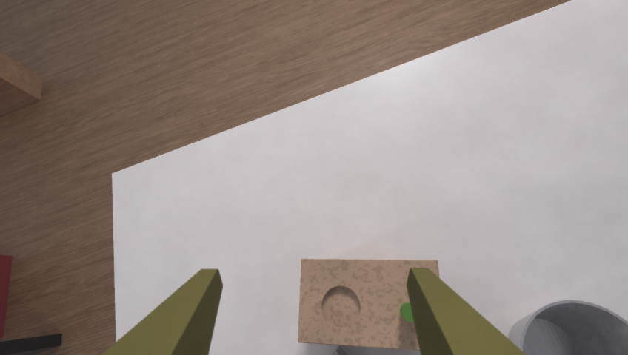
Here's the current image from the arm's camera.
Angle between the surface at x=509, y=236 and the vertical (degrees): 90
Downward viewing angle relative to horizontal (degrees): 67
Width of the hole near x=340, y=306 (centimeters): 2.5
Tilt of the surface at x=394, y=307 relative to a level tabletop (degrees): 0
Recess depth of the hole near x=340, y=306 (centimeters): 0.3
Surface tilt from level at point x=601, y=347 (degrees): 76
